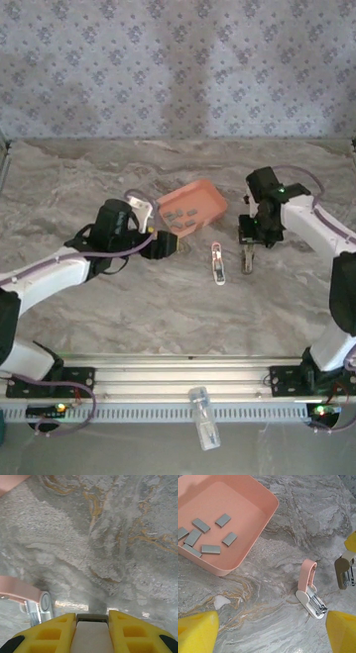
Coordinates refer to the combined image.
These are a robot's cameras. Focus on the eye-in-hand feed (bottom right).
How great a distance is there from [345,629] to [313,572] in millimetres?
160

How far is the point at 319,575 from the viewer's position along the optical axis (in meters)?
0.299

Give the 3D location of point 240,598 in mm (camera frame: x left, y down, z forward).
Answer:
(39, 51, 213)

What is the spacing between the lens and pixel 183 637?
0.201ft

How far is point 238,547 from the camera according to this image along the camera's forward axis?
0.243 meters

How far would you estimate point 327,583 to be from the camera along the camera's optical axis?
0.300m

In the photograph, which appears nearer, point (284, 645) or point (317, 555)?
point (284, 645)

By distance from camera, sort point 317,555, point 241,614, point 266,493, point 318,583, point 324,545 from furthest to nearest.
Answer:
point 324,545
point 317,555
point 318,583
point 266,493
point 241,614

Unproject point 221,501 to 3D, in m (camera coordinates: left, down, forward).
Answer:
(0.083, -0.112, 0.263)

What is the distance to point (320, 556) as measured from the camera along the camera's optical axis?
1.064 ft

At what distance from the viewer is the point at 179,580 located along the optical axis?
0.622ft

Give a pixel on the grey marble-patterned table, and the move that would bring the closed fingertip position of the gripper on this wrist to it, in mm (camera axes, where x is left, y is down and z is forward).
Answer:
(272, 546), offset (-7, -69, 184)

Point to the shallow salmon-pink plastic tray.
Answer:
[229, 568]

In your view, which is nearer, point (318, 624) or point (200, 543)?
point (200, 543)

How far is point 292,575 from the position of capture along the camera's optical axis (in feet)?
0.885

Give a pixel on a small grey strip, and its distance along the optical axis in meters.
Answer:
[229, 539], 0.236 meters

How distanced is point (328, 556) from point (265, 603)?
0.198 metres

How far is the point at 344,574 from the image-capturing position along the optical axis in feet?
0.848

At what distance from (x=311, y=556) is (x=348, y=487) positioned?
18.96 inches

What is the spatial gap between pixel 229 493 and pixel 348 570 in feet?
0.859
